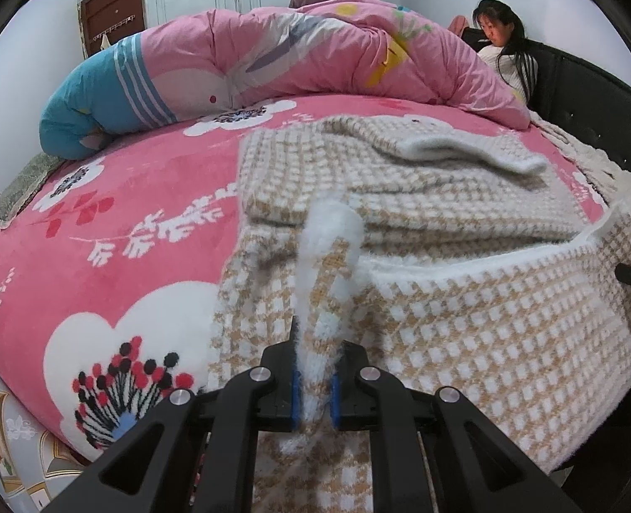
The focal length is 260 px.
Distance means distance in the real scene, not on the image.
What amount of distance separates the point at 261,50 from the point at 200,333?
62.6 centimetres

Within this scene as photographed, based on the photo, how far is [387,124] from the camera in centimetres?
24.9

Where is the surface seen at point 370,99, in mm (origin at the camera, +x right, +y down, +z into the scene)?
(131, -371, 520)

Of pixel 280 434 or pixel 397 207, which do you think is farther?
pixel 397 207

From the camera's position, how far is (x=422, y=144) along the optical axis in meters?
0.198

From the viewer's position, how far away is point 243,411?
0.061 meters

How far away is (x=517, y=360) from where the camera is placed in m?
0.101

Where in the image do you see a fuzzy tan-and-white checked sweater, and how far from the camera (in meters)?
(456, 316), 0.122 meters

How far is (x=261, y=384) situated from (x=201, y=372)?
0.075 meters

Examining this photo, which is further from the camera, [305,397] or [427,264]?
[427,264]

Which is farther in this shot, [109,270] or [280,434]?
[109,270]

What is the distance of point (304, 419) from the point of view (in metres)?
0.081

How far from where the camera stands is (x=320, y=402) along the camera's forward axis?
0.085 meters

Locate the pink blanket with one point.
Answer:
(121, 240)

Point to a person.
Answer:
(500, 47)

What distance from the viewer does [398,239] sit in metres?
0.171

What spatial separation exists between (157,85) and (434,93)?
718 millimetres

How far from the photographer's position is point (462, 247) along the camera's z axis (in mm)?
166

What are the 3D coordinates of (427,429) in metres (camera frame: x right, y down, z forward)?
(0.037, 0.056, 0.064)

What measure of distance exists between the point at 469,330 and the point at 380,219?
90mm
